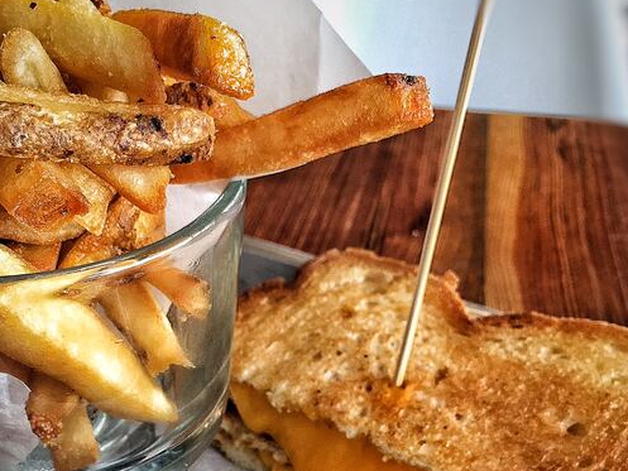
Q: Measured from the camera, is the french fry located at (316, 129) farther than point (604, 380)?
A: no
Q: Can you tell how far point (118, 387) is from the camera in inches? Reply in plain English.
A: Point (118, 387) lies at roughly 13.5 inches from the camera.
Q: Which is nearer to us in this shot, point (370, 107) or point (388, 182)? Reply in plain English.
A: Between point (370, 107) and point (388, 182), the lens is nearest to point (370, 107).
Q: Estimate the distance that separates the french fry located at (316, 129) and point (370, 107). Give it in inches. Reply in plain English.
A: A string stretched from the french fry located at (316, 129) to point (370, 107) would measure 0.6 inches.
